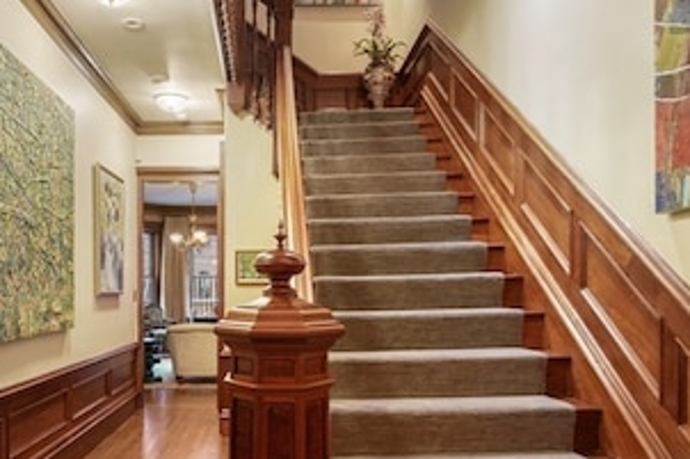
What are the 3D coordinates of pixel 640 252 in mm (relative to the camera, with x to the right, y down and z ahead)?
(1008, 95, 2336)

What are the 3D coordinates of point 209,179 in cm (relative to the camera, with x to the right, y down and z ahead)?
(-145, -50, 666)

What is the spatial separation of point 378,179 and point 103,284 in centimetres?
230

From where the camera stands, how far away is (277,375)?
1.52 metres

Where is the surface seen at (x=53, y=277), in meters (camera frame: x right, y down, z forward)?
(-1.75, 0.29, 3.63)

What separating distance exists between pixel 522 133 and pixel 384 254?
0.93 meters

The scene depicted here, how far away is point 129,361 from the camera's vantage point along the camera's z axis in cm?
564

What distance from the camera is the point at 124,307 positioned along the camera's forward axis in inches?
219

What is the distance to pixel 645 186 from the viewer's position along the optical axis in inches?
94.1

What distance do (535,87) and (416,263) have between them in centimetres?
105

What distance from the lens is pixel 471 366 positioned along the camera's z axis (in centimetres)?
264

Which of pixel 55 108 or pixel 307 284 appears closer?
pixel 307 284

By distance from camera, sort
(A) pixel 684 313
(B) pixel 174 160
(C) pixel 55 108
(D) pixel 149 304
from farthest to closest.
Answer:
(D) pixel 149 304 → (B) pixel 174 160 → (C) pixel 55 108 → (A) pixel 684 313

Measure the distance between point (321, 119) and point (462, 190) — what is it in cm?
177

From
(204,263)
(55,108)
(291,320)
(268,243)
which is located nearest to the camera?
(291,320)

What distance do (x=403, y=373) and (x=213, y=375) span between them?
5762 mm

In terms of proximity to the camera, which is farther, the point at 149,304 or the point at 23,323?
the point at 149,304

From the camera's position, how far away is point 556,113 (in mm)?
3140

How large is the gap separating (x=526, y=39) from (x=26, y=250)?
9.35 feet

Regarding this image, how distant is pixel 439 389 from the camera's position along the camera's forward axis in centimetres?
261

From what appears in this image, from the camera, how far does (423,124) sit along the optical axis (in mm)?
5292

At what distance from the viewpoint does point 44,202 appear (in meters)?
3.53

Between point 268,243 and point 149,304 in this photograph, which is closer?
point 268,243
